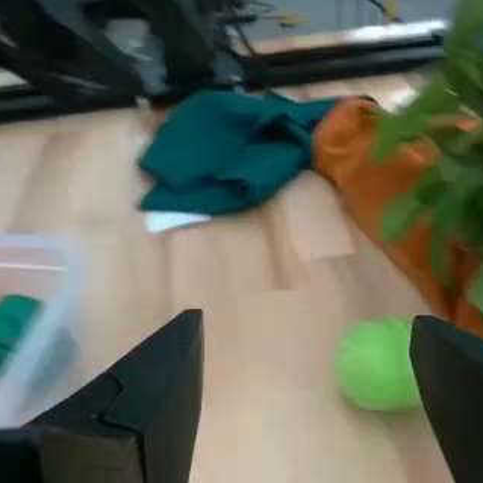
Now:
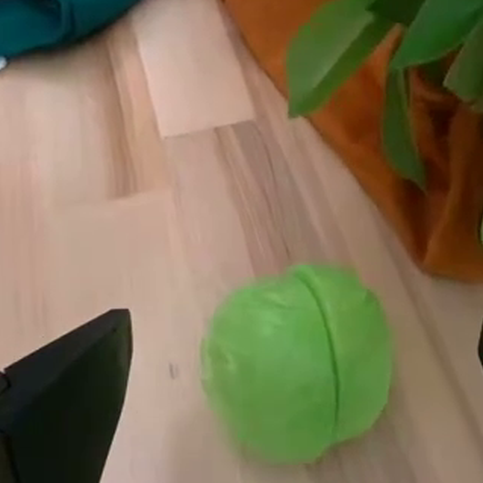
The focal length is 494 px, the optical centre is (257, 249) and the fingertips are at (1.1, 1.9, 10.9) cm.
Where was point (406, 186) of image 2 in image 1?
[445, 291]
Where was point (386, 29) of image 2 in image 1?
[426, 208]
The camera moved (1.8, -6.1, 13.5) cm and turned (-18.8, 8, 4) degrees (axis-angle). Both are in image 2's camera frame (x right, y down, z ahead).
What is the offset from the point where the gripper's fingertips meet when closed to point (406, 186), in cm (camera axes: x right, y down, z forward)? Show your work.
Same point in image 1: (445, 291)
Lens distortion: small
Corrected for the turn = (445, 291) rotated by (18.8, -8, -4) degrees = (370, 117)
Disparity in y = 117 − 186 = -69 px
Pixels from centre = 117 − 249 = -132 px
Depth = (focal length × move down − pixels from centre × move ahead) ÷ disparity = (494 × (-6.1) − (-132) × 13.5) ÷ (-69) = (-3013.4 − (-1782)) ÷ (-69) = -1231.4 ÷ (-69) = 17.8 cm
Right of the camera = (x − centre x) × depth ÷ focal length = (406 − 257) × 17.8 ÷ 494 = 5.4 cm
Down from the camera = (y − centre y) × depth ÷ focal length = (186 − 249) × 17.8 ÷ 494 = -2.3 cm
Offset = (right, down, depth) − fingertips = (5.4, -2.3, 17.8) − (1.1, 1.9, 10.9) = (4.3, -4.2, 6.9) cm
Would the fingertips close on that exact spot? no
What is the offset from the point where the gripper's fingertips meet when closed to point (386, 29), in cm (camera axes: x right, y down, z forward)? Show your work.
Same point in image 1: (426, 208)
Lens distortion: small
Corrected for the turn = (426, 208) rotated by (18.8, -8, -4) degrees = (354, 28)
Disparity in x = 354 − 386 = -32 px
Pixels from centre = 354 − 257 = 97 px
Depth = (focal length × move right − pixels from centre × move ahead) ÷ disparity = (494 × 1.8 − 97 × 13.5) ÷ (-32) = (889.2 − 1309.5) ÷ (-32) = -420.3 ÷ (-32) = 13.1 cm
Right of the camera = (x − centre x) × depth ÷ focal length = (386 − 257) × 13.1 ÷ 494 = 3.4 cm
Down from the camera = (y − centre y) × depth ÷ focal length = (29 − 249) × 13.1 ÷ 494 = -5.8 cm
Offset = (right, down, depth) − fingertips = (3.4, -5.8, 13.1) − (1.1, 1.9, 10.9) = (2.3, -7.7, 2.2) cm
Would the fingertips close on that exact spot? no
